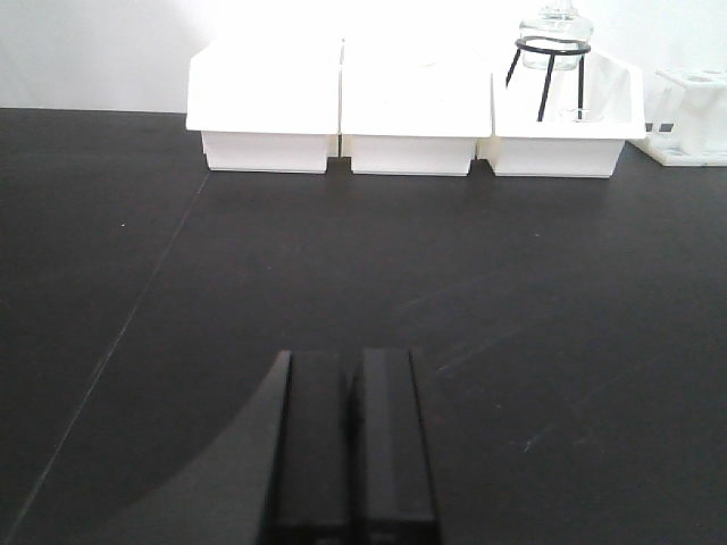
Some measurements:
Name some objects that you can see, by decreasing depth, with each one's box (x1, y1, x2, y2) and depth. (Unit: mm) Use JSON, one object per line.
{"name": "white plastic bin", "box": [634, 69, 727, 166], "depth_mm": 672}
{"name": "white plastic bin", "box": [478, 51, 645, 177], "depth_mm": 597}
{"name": "black metal tripod stand", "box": [505, 36, 591, 123], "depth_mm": 592}
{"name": "clear glass flask", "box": [520, 0, 593, 70], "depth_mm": 587}

